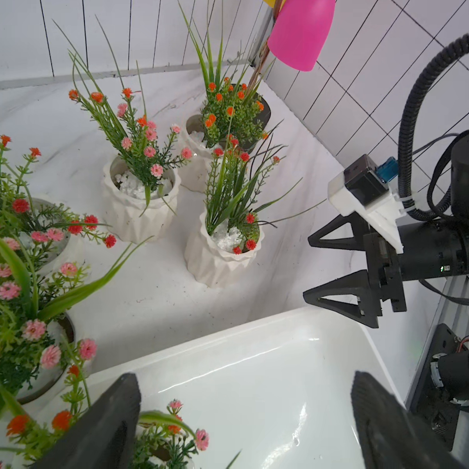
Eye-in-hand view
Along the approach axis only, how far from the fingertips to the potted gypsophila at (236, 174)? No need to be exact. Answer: Around 23 cm to go.
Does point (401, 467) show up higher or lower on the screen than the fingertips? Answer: In the photo, point (401, 467) appears lower than the fingertips.
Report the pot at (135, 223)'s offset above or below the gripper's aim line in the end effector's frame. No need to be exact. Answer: You'd move 4 cm down.
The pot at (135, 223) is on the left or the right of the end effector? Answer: Left, I think.
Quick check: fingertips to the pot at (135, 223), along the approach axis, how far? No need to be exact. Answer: It's 22 cm.
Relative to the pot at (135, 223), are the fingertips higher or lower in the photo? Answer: The fingertips are lower in the photo.
